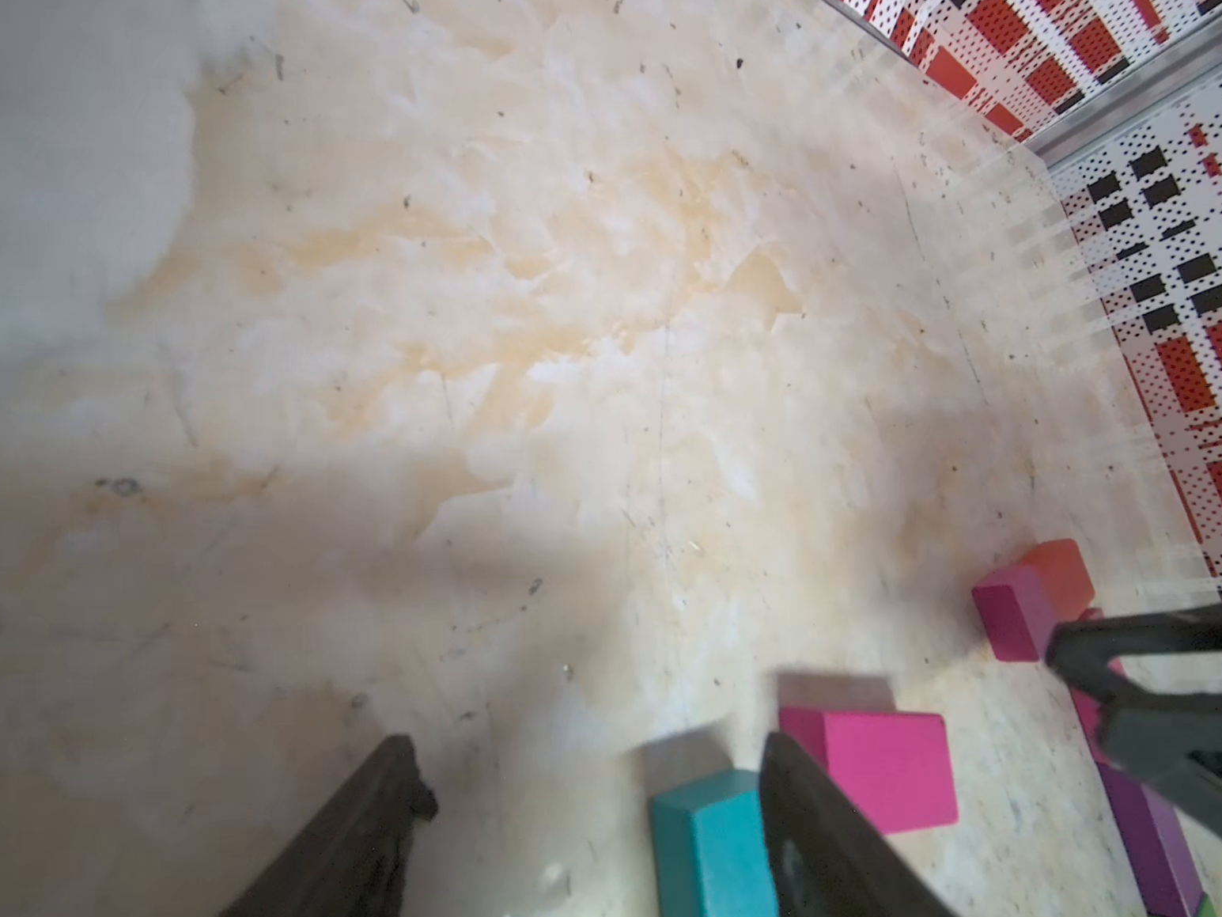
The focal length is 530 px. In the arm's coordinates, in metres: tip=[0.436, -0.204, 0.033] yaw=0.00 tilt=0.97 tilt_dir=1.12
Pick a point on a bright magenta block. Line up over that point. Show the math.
Bright magenta block: pixel (884, 755)
Spot straight below the gripper: (529, 751)
Gap right in the image ~ 0.102 m
Gap up in the image ~ -0.006 m
Image right, in the arm's axes = (cos(yaw), sin(yaw)) = (cos(0.00), sin(0.00)) = (1.000, 0.000)
Image up, in the arm's axes = (-sin(yaw), cos(yaw)) = (0.000, 1.000)
Move = gap right * image right + gap up * image up = 0.102 * (1.000, 0.000) + (-0.006) * (0.000, 1.000) = (0.102, -0.006) m
New position = tip + move = (0.436, -0.204) + (0.102, -0.006) = (0.538, -0.210) m
Length of the move = sqrt(0.102**2 + (-0.006)**2) = 0.102 m
Lined up already (within 0.02 m)? 0.102 >= 0.02, so no
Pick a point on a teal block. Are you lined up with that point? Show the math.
Teal block: pixel (705, 817)
Spot straight below the gripper: (529, 751)
Gap right in the image ~ 0.035 m
Gap up in the image ~ -0.013 m
Image right, in the arm's axes = (cos(yaw), sin(yaw)) = (cos(0.00), sin(0.00)) = (1.000, 0.000)
Image up, in the arm's axes = (-sin(yaw), cos(yaw)) = (0.000, 1.000)
Move = gap right * image right + gap up * image up = 0.035 * (1.000, 0.000) + (-0.013) * (0.000, 1.000) = (0.035, -0.013) m
New position = tip + move = (0.436, -0.204) + (0.035, -0.013) = (0.471, -0.217) m
Length of the move = sqrt(0.035**2 + (-0.013)**2) = 0.037 m
Lined up (within 0.02 m)? 0.037 >= 0.02, so no
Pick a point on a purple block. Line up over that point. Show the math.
Purple block: pixel (1158, 854)
Spot straight below the gripper: (529, 751)
Gap right in the image ~ 0.306 m
Gap up in the image ~ -0.056 m
Image right, in the arm's axes = (cos(yaw), sin(yaw)) = (cos(0.00), sin(0.00)) = (1.000, 0.000)
Image up, in the arm's axes = (-sin(yaw), cos(yaw)) = (0.000, 1.000)
Move = gap right * image right + gap up * image up = 0.306 * (1.000, 0.000) + (-0.056) * (0.000, 1.000) = (0.306, -0.056) m
New position = tip + move = (0.436, -0.204) + (0.306, -0.056) = (0.742, -0.260) m
Length of the move = sqrt(0.306**2 + (-0.056)**2) = 0.311 m
Lined up already (within 0.02 m)? 0.311 >= 0.02, so no
